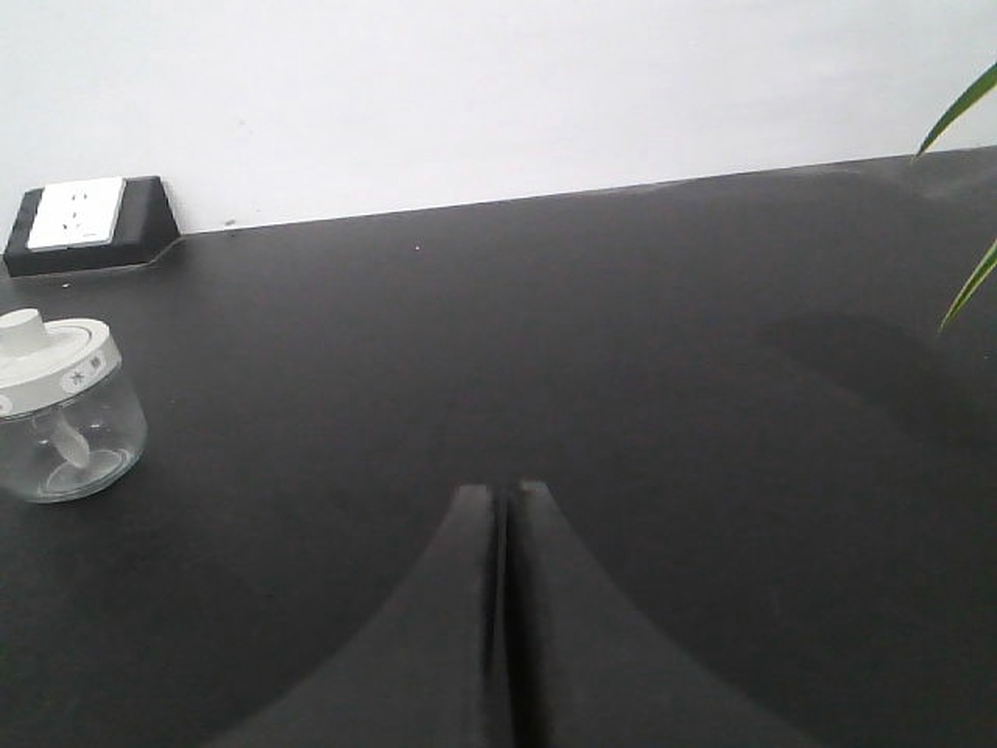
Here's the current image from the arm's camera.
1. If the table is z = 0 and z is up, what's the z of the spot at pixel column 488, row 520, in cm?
Its height is 17.6 cm.
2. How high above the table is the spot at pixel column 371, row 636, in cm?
It's 18.2 cm up.
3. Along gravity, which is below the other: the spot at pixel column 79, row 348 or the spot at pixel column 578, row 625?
The spot at pixel column 79, row 348 is lower.
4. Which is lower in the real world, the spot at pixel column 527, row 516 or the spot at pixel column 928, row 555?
The spot at pixel column 928, row 555 is lower.
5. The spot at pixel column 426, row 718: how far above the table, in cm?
Its height is 18.9 cm.
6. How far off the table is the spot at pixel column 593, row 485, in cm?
Its height is 0.0 cm.
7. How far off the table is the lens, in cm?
The camera is at 24.4 cm.
